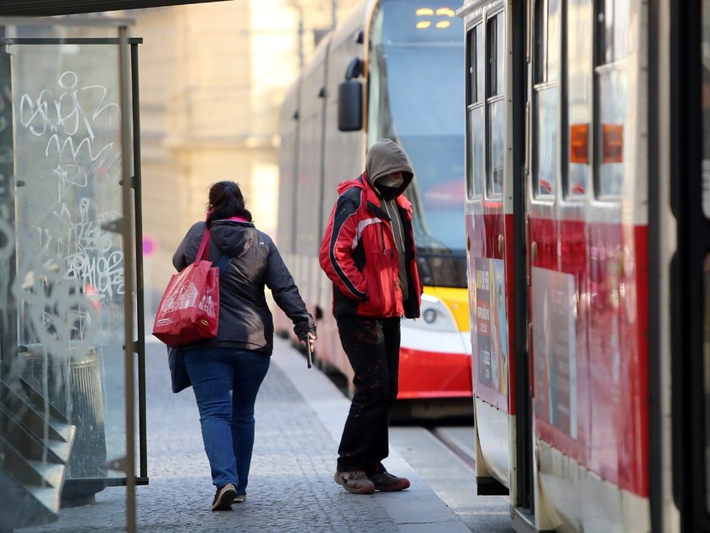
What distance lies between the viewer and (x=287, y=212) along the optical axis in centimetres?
4041

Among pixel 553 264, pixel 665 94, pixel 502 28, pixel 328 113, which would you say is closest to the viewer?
pixel 665 94

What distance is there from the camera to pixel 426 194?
912 inches

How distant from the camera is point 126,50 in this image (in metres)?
10.4

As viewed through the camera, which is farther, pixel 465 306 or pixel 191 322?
pixel 465 306

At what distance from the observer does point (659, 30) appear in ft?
28.0

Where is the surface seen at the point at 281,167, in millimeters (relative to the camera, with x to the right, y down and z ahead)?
(-1091, -1474, 44131)

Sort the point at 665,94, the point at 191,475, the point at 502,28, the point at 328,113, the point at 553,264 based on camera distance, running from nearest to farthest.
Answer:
the point at 665,94
the point at 553,264
the point at 502,28
the point at 191,475
the point at 328,113

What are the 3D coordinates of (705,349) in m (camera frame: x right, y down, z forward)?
(1.02, 0.24, 8.62)

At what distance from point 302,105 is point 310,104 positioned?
7.61ft

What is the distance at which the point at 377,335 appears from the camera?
1550 centimetres

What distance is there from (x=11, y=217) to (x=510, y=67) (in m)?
2.71

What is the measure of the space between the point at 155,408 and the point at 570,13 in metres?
16.5

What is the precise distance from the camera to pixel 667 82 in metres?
8.55

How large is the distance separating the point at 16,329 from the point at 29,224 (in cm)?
48

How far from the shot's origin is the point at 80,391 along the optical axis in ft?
38.4

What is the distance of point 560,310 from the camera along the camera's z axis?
10.4 m

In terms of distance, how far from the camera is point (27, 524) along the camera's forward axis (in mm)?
11061

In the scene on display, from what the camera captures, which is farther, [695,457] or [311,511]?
[311,511]

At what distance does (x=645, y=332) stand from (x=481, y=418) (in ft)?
18.6

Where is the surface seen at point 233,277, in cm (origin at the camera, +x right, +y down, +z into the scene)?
(-60, 5, 1468)

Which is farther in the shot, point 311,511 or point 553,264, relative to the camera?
point 311,511

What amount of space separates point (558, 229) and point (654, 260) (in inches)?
74.5
